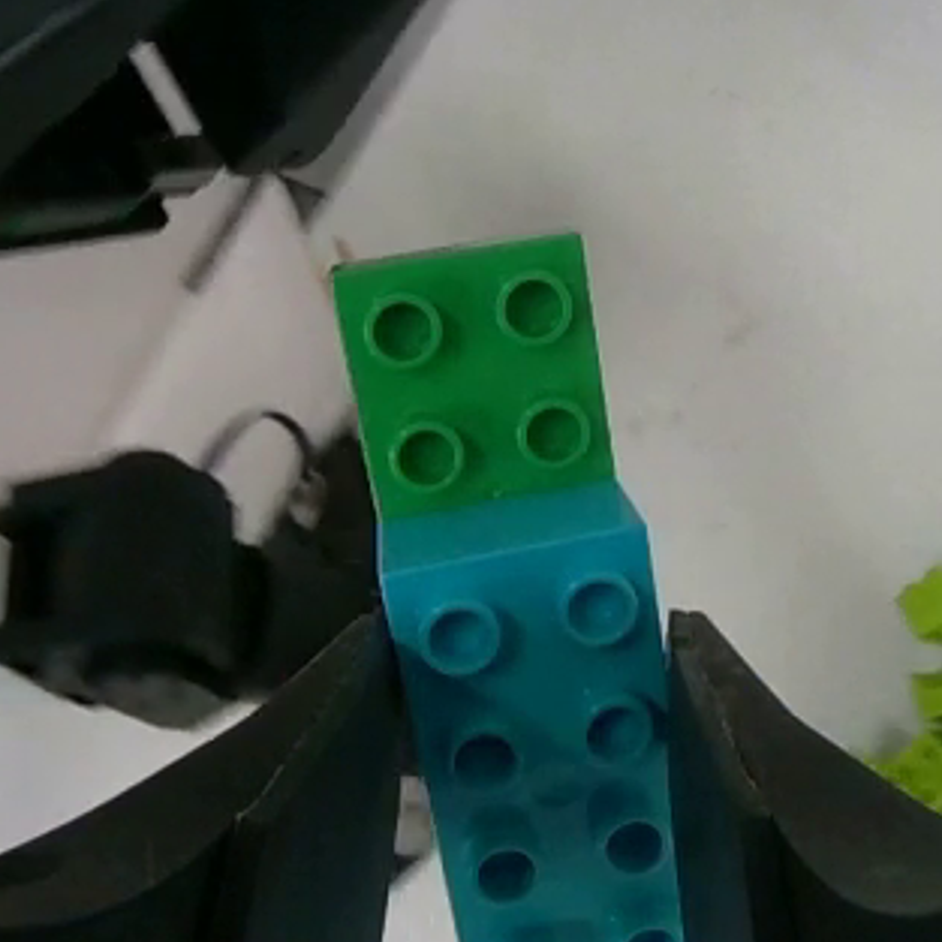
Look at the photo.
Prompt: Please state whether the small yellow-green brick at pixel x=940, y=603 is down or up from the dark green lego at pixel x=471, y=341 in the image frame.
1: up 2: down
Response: 2

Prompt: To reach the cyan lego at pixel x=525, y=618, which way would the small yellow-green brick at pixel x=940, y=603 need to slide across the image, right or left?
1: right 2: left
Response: 2

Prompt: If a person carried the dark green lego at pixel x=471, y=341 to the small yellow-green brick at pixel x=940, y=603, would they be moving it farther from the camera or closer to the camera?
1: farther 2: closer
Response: 1

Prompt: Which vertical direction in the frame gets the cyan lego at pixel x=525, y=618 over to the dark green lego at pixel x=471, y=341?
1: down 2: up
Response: 2

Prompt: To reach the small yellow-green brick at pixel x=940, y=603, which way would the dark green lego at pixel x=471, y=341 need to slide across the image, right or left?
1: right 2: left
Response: 1

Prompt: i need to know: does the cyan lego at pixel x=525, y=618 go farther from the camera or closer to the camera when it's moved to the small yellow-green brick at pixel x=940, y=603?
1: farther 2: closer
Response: 1

